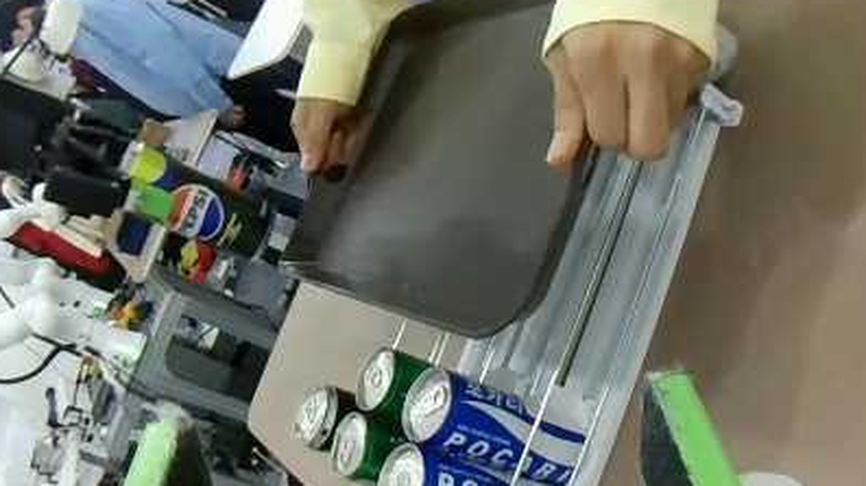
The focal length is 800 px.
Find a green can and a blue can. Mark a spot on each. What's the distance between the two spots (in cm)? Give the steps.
Green can: at (363, 441), depth: about 55.5 cm
Blue can: at (480, 423), depth: about 50.5 cm
Offset in the image plane: about 9.0 cm
Depth offset = 55.5 - 50.5 = 5.0 cm
Straight-line distance = sqrt(offset in the image plane^2 + depth offset^2) = sqrt(9.0^2 + 5.0^2) = 10.3 cm
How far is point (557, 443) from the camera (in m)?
0.54
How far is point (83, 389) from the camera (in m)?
2.66
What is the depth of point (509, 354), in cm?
68.6
